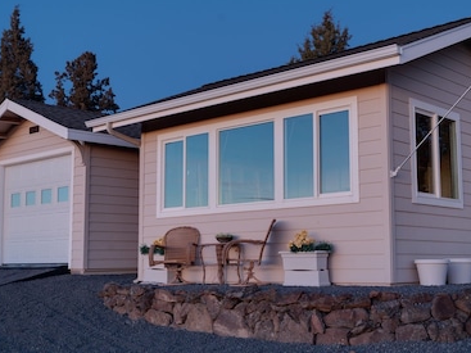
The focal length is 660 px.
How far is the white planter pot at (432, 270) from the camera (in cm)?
711.3
